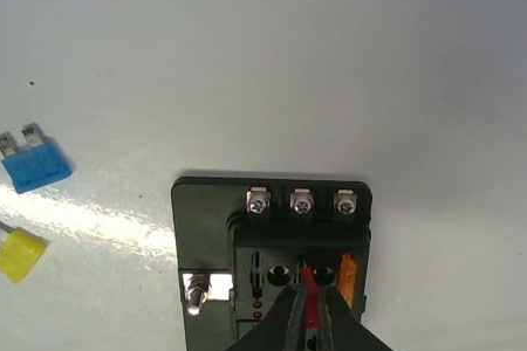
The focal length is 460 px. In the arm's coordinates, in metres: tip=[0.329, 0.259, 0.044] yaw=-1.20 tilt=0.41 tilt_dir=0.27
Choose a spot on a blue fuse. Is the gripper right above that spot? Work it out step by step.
Blue fuse: pixel (39, 165)
Going straight down, the gripper lands at: (301, 276)
Error right in the image ~ -0.087 m
Error up in the image ~ 0.036 m
Image right, in the arm's axes = (cos(yaw), sin(yaw)) = (cos(-1.20), sin(-1.20)) = (0.362, -0.932)
Image up, in the arm's axes = (-sin(yaw), cos(yaw)) = (0.932, 0.362)
Move = error right * image right + error up * image up = -0.087 * (0.362, -0.932) + 0.036 * (0.932, 0.362) = (0.002, 0.094) m
New position = tip + move = (0.329, 0.259) + (0.002, 0.094) = (0.331, 0.353) m
Distance to move = sqrt(0.002**2 + 0.094**2) = 0.094 m
Lined up (within 0.02 m)? 0.094 >= 0.02, so no
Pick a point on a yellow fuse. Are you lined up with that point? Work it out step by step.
Yellow fuse: pixel (13, 248)
Going straight down, the gripper lands at: (301, 276)
Error right in the image ~ -0.106 m
Error up in the image ~ 0.005 m
Image right, in the arm's axes = (cos(yaw), sin(yaw)) = (cos(-1.20), sin(-1.20)) = (0.362, -0.932)
Image up, in the arm's axes = (-sin(yaw), cos(yaw)) = (0.932, 0.362)
Move = error right * image right + error up * image up = -0.106 * (0.362, -0.932) + 0.005 * (0.932, 0.362) = (-0.034, 0.101) m
New position = tip + move = (0.329, 0.259) + (-0.034, 0.101) = (0.295, 0.360) m
Distance to move = sqrt((-0.034)**2 + 0.101**2) = 0.107 m
Lined up (within 0.02 m)? 0.107 >= 0.02, so no
